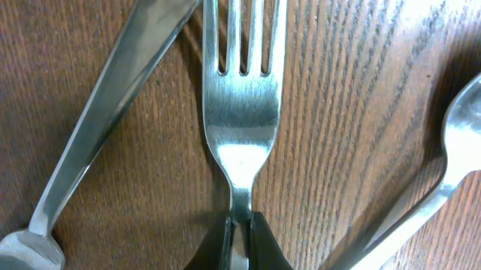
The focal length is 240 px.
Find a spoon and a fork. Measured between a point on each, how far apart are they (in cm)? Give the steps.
Spoon: pixel (461, 124), depth ≈ 8.5 cm
Fork: pixel (241, 96), depth ≈ 7.9 cm
Difference in the image plane ≈ 7.8 cm
Depth difference = 8.5 − 7.9 = 0.6 cm
Straight-line distance = √(difference in the image plane² + depth difference²) = √(7.8² + 0.6²) = 7.8 cm
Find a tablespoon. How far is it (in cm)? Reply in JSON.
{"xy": [31, 251], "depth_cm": 9.9}
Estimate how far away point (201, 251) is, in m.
0.06
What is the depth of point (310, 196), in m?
0.10
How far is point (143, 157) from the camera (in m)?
0.09
